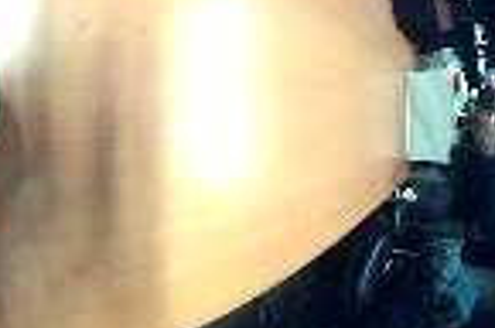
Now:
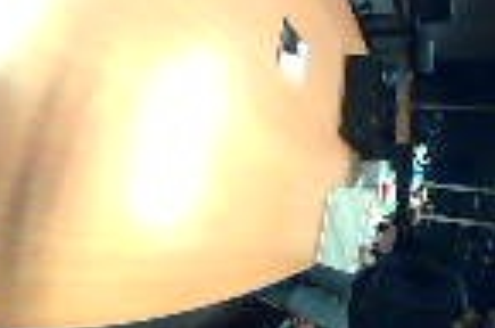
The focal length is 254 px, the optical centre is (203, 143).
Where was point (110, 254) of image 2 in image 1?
[193, 234]
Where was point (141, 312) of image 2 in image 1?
[255, 287]
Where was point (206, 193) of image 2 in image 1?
[288, 119]
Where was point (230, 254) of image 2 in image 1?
[328, 188]
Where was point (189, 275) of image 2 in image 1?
[291, 227]
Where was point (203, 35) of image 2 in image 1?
out of view
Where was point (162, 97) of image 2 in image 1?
[197, 5]
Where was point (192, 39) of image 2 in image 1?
out of view
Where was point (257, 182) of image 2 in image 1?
[337, 94]
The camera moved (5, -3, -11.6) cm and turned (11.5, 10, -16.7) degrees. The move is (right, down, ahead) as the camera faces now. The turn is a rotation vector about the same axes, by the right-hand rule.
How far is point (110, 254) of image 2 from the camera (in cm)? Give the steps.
Match in image 1: (193, 234)
Lens distortion: too large to triangulate
Depth by eye ≈ 36.6 cm
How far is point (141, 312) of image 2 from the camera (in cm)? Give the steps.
Match in image 1: (255, 287)
Lens distortion: too large to triangulate
Depth by eye ≈ 40.7 cm
